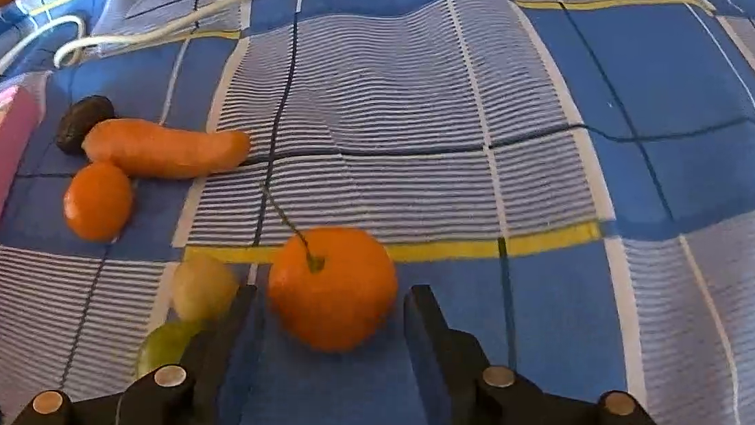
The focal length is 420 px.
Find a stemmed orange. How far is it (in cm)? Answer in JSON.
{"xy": [332, 298], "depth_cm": 11.5}
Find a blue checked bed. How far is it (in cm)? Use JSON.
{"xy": [686, 116], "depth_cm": 15.0}
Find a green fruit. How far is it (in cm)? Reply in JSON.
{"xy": [168, 346], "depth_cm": 11.7}
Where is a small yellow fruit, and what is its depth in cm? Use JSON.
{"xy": [204, 288], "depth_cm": 13.6}
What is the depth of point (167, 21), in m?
0.274
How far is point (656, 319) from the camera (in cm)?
10.6
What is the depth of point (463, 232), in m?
0.149
